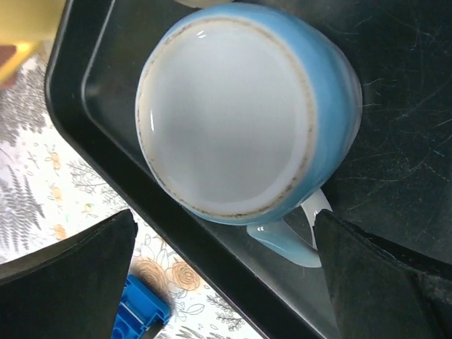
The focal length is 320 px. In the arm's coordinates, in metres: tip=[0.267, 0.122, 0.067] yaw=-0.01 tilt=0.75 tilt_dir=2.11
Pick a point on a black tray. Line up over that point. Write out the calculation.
Black tray: pixel (429, 185)
Where the gripper would land: (268, 183)
Gap right in the image ~ 0.089 m
Gap up in the image ~ 0.010 m
Image right, in the arm's axes = (cos(yaw), sin(yaw)) = (cos(-0.01), sin(-0.01)) = (1.000, -0.010)
Image up, in the arm's axes = (-sin(yaw), cos(yaw)) = (0.010, 1.000)
Move = gap right * image right + gap up * image up = 0.089 * (1.000, -0.010) + 0.010 * (0.010, 1.000) = (0.089, 0.009) m
Goal = tip + move = (0.267, 0.122) + (0.089, 0.009) = (0.356, 0.131) m
Distance to move = sqrt(0.089**2 + 0.009**2) = 0.089 m
Lined up to begin with (within 0.02 m)? 0.089 >= 0.02, so no
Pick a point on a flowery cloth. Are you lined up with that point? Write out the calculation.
Flowery cloth: pixel (13, 194)
Where the gripper would land: (268, 183)
Gap right in the image ~ -0.294 m
Gap up in the image ~ -0.046 m
Image right, in the arm's axes = (cos(yaw), sin(yaw)) = (cos(-0.01), sin(-0.01)) = (1.000, -0.010)
Image up, in the arm's axes = (-sin(yaw), cos(yaw)) = (0.010, 1.000)
Move = gap right * image right + gap up * image up = -0.294 * (1.000, -0.010) + (-0.046) * (0.010, 1.000) = (-0.294, -0.043) m
Goal = tip + move = (0.267, 0.122) + (-0.294, -0.043) = (-0.027, 0.079) m
Distance to move = sqrt((-0.294)**2 + (-0.043)**2) = 0.297 m
Lined up (within 0.02 m)? 0.297 >= 0.02, so no
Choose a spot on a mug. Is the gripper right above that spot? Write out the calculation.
Mug: pixel (249, 97)
Where the gripper would land: (268, 183)
Gap right in the image ~ 0.023 m, after correcting for the viewing angle (in raw pixels, the point is left of the landing spot)
Gap up in the image ~ 0.055 m
Image right, in the arm's axes = (cos(yaw), sin(yaw)) = (cos(-0.01), sin(-0.01)) = (1.000, -0.010)
Image up, in the arm's axes = (-sin(yaw), cos(yaw)) = (0.010, 1.000)
Move = gap right * image right + gap up * image up = 0.023 * (1.000, -0.010) + 0.055 * (0.010, 1.000) = (0.024, 0.055) m
Goal = tip + move = (0.267, 0.122) + (0.024, 0.055) = (0.291, 0.177) m
Distance to move = sqrt(0.024**2 + 0.055**2) = 0.060 m
Lined up (within 0.02 m)? 0.060 >= 0.02, so no
